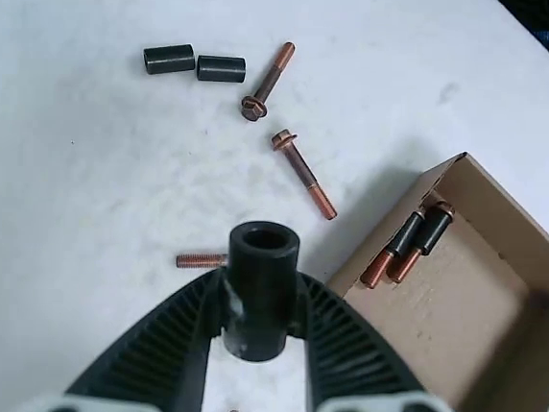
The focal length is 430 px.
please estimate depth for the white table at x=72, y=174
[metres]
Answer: 0.282 metres
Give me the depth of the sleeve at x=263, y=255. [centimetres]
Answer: 11.1 centimetres
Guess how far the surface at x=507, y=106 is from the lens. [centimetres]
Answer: 38.1 centimetres
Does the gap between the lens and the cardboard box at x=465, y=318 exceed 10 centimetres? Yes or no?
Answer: yes
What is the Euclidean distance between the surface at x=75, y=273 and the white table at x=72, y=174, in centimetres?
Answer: 6.4 centimetres
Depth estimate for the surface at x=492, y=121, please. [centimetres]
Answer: 37.4 centimetres
